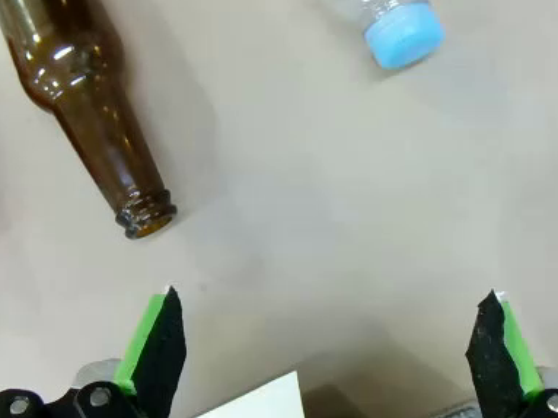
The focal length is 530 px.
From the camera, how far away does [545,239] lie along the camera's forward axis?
0.733 feet

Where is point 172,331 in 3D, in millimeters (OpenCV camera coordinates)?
(-28, 32, 136)

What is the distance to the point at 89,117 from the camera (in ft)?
0.73

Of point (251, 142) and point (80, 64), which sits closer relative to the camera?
point (80, 64)

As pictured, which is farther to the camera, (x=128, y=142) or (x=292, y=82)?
(x=292, y=82)

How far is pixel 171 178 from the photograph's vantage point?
256mm

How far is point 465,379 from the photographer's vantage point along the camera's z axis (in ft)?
0.74

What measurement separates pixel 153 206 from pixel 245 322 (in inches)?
2.78

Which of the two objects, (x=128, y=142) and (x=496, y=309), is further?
(x=128, y=142)

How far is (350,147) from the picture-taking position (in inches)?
9.51

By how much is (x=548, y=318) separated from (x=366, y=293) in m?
0.09

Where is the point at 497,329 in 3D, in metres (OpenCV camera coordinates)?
(0.055, 0.031, 0.123)

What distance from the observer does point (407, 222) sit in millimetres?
235

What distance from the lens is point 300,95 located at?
0.810ft

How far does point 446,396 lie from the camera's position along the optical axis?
0.23 metres

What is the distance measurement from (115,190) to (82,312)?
0.268 ft

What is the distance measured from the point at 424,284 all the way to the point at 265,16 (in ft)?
0.49

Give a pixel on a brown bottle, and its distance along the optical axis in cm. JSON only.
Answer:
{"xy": [70, 66], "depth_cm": 22.1}
